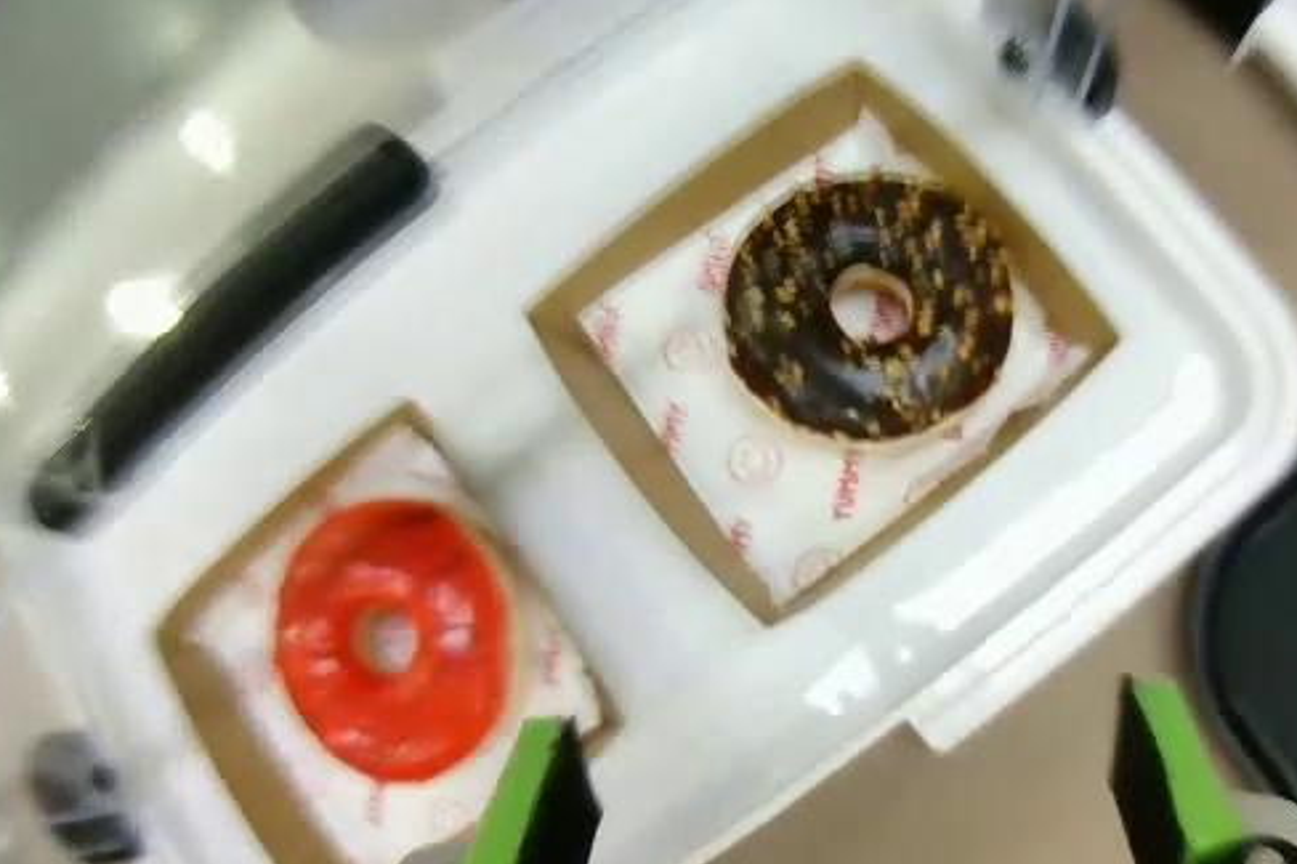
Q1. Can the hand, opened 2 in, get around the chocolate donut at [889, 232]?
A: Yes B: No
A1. B: No

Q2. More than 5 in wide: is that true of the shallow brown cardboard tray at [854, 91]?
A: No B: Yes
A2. B: Yes

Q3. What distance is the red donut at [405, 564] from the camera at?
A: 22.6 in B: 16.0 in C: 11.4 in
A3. C: 11.4 in

